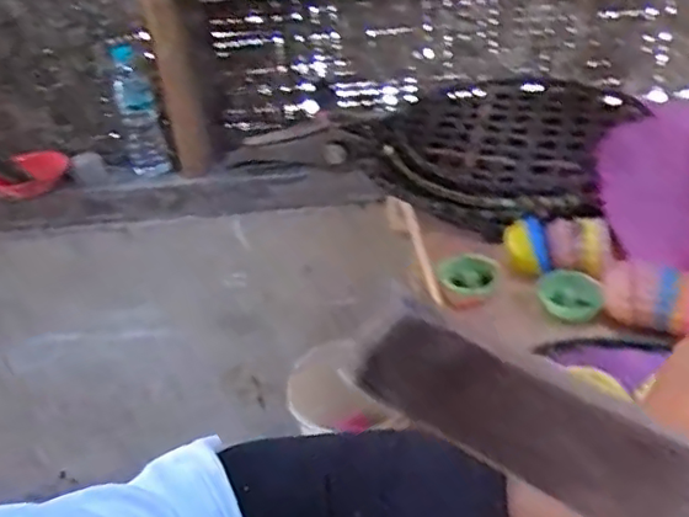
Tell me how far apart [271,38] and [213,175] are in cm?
27.4

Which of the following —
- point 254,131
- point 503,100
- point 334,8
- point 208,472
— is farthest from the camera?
point 254,131

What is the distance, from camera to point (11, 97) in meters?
1.281

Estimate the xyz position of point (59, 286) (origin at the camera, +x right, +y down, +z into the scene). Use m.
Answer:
(-0.581, 0.057, 1.388)

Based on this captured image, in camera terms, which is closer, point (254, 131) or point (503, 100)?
point (503, 100)

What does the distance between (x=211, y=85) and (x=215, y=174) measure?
0.540 feet

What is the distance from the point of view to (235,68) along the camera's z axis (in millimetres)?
1287

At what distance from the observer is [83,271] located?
1.370 m

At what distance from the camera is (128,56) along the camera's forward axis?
1237 millimetres

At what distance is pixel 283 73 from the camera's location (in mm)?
1287

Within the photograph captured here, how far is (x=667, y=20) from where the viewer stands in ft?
3.907

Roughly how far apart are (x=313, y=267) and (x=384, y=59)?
1.319 ft

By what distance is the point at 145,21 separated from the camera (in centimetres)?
115.6

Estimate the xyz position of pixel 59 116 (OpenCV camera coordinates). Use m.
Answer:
(-0.551, -0.275, 1.315)

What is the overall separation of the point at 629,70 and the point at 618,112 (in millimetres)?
334

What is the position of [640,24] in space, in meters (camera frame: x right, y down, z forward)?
(0.499, -0.396, 1.191)

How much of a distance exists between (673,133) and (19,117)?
111.9 cm

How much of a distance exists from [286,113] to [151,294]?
0.447 m

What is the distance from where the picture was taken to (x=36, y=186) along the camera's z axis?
129.9cm

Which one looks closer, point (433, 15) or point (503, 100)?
point (503, 100)

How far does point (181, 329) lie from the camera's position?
1.388m

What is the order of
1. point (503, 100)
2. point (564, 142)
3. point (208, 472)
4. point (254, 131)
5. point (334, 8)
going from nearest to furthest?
point (208, 472) → point (564, 142) → point (503, 100) → point (334, 8) → point (254, 131)
